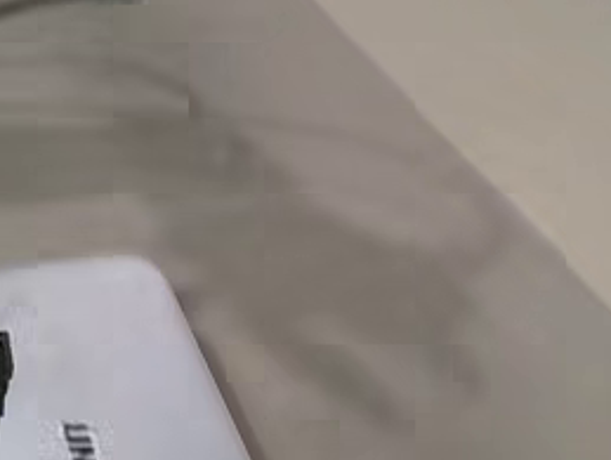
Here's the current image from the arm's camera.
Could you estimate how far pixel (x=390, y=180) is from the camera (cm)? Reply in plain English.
From the look of it, pixel (x=390, y=180) is 46.9 centimeters from the camera.

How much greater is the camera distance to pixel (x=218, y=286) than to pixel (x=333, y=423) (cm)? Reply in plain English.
The additional distance from the camera to pixel (x=218, y=286), beyond pixel (x=333, y=423), is 6.0 centimeters.

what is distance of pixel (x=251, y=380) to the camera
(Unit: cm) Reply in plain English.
The camera sees pixel (x=251, y=380) at a depth of 31.8 centimeters.

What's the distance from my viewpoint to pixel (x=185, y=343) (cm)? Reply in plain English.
Looking through the camera, pixel (x=185, y=343) is about 30.8 centimeters away.

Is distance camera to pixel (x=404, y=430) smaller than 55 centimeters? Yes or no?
Yes

